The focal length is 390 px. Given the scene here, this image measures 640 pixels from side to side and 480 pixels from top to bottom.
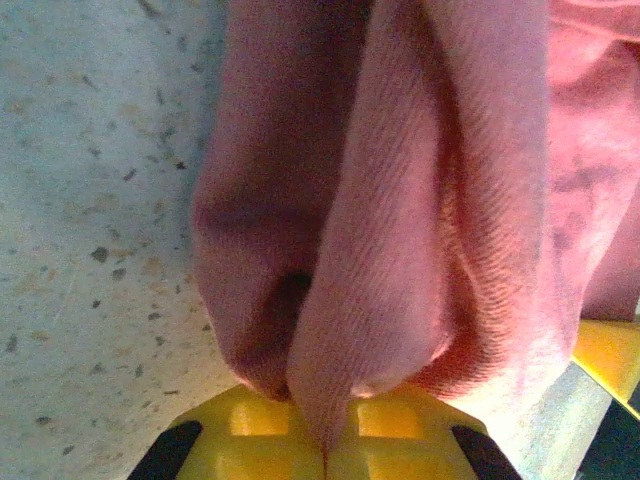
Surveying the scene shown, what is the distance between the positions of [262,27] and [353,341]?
0.177 ft

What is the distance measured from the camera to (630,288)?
186 mm

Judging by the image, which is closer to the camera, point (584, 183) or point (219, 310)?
point (219, 310)

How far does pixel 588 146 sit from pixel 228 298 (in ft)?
0.378

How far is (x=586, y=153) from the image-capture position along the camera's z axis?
0.118m

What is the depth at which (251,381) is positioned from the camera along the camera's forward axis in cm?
7.5

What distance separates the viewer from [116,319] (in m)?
0.066

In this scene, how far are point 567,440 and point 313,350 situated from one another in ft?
1.545

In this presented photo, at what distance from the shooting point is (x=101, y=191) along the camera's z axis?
0.058 meters

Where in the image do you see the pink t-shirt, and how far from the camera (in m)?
(390, 251), 0.065 m

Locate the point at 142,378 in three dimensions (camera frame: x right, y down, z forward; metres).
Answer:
(-0.033, 0.026, 0.073)

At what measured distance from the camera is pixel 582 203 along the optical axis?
0.125m

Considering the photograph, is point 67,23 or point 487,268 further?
point 487,268

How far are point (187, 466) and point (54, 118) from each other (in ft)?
0.165

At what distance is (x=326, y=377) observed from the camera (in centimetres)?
6.8

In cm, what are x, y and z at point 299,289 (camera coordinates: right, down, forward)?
(-0.4, 1.0, 7.7)

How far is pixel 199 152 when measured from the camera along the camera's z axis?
0.065 meters

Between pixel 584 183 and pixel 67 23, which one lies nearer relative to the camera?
pixel 67 23
